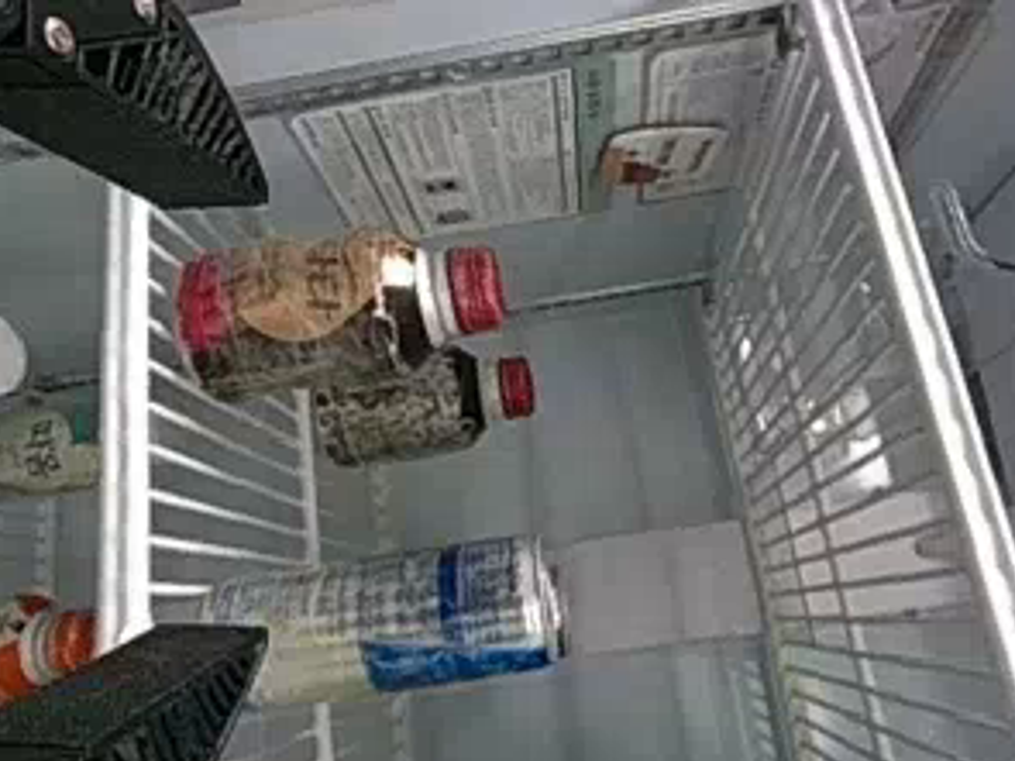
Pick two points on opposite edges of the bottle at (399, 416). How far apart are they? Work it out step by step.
True size ≈ 12.9 cm
Endpoints: (321, 442), (531, 374)
Size in the image = √((531 − 321)² + (442 − 374)²) = 221 px
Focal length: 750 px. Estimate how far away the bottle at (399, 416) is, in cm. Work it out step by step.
Distance from the camera = focal length × true size ÷ size in the image = 750 × 12.9 ÷ 221 = 43.8 cm
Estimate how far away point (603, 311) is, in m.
0.622
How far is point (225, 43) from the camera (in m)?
0.310
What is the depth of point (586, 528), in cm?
58.7
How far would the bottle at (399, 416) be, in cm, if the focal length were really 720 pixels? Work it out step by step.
Distance from the camera = focal length × true size ÷ size in the image = 720 × 12.9 ÷ 221 = 42.0 cm
